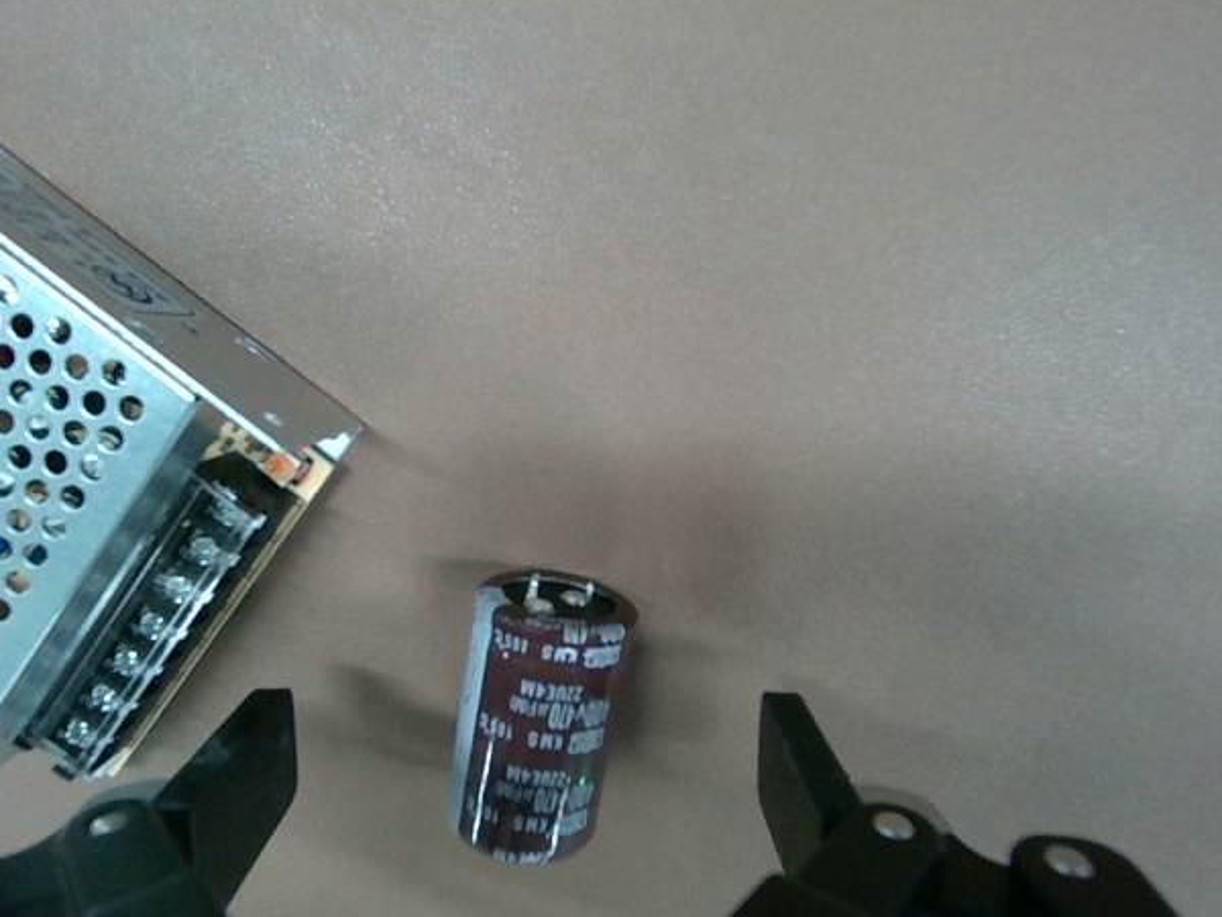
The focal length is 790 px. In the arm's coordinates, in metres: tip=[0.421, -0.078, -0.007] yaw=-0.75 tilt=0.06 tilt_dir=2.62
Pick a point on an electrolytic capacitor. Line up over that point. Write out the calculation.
Electrolytic capacitor: at (536, 720)
Going straight down, the gripper lands at: (527, 735)
Gap right in the image ≈ 0.005 m
Gap up in the image ≈ 0.015 m
Image right, in the arm's axes = (cos(yaw), sin(yaw)) = (cos(-0.75), sin(-0.75)) = (0.732, -0.682)
Image up, in the arm's axes = (-sin(yaw), cos(yaw)) = (0.682, 0.732)
Move = gap right * image right + gap up * image up = 0.005 * (0.732, -0.682) + 0.015 * (0.682, 0.732) = (0.014, 0.008) m
New position = tip + move = (0.421, -0.078) + (0.014, 0.008) = (0.435, -0.070) m
Length of the move = sqrt(0.014^2 + 0.008^2) = 0.016 m
Lined up already (within 0.02 m)? 0.016 < 0.02, so yes
